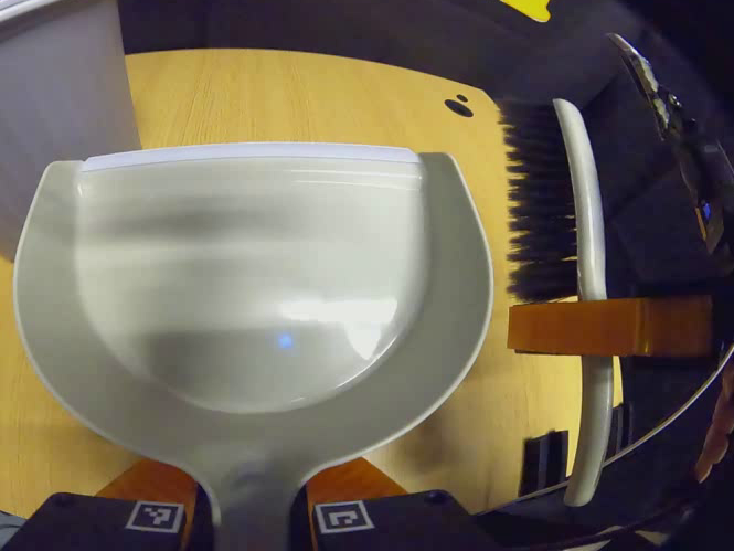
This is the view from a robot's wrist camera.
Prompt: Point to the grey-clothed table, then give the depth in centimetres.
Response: grey-clothed table not visible

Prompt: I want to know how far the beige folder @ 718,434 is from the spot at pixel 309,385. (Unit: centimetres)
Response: beige folder not found

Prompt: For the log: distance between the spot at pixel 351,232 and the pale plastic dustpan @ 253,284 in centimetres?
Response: 5

